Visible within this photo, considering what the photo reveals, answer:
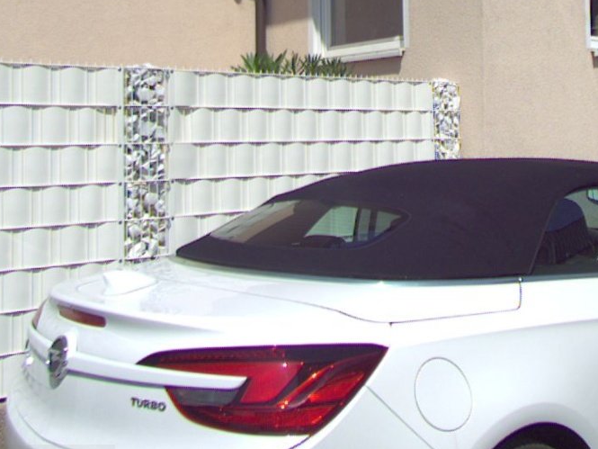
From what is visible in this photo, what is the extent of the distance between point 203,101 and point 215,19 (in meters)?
3.22

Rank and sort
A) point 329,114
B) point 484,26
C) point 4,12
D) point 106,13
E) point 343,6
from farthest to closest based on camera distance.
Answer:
point 343,6 > point 106,13 > point 4,12 > point 484,26 > point 329,114

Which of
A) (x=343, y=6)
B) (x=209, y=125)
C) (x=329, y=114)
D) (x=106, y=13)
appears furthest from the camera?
(x=343, y=6)

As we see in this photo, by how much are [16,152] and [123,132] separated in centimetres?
60

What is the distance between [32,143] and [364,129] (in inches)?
90.7

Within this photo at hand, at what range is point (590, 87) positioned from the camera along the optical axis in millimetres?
7185

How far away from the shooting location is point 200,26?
319 inches

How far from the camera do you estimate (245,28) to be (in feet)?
27.6

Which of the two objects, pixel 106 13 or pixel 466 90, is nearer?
pixel 466 90

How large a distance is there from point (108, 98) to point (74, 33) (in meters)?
2.79

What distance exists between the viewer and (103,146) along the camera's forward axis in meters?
4.86

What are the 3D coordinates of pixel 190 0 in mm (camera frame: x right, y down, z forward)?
(-996, -1964, 8035)

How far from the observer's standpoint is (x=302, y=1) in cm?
802

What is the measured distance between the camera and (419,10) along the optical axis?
22.6 ft

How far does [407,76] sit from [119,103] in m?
2.88

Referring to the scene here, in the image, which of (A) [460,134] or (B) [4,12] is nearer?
(A) [460,134]

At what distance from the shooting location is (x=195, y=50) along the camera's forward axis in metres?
8.09

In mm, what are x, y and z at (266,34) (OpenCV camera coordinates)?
(-304, -1737, 8365)

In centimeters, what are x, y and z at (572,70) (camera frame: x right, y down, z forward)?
(221, -118, 701)

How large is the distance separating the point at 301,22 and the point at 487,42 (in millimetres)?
2217

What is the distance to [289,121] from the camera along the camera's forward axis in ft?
18.3

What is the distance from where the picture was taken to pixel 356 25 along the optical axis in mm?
9390

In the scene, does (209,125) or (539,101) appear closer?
(209,125)
